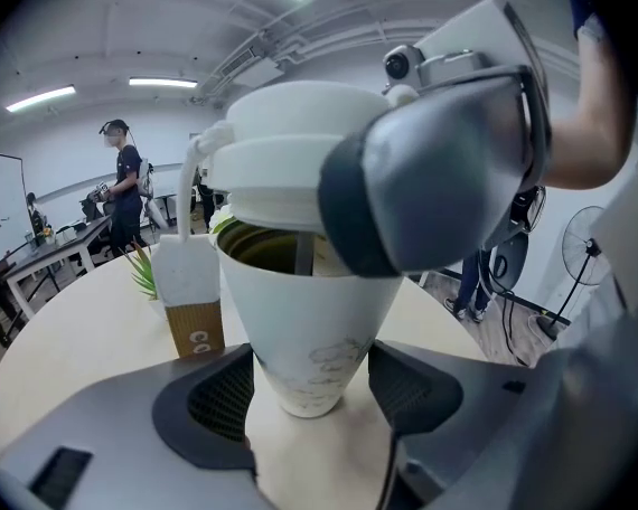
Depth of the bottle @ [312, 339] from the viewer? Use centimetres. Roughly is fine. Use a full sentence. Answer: The distance from the camera to the bottle @ [312, 339] is 5cm.
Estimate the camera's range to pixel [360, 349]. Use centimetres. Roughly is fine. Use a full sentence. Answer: From where the picture was taken, pixel [360, 349] is about 6cm away.
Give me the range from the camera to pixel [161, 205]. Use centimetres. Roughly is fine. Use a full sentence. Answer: The z-distance from the camera to pixel [161, 205] is 287cm.
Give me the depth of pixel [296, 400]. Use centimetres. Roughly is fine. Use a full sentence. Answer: The camera sees pixel [296, 400] at a depth of 9cm.
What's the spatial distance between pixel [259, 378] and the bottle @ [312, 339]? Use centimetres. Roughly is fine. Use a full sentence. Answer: The Euclidean distance from pixel [259, 378] to the bottle @ [312, 339] measures 16cm.
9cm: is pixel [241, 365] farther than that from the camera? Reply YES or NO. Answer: NO.
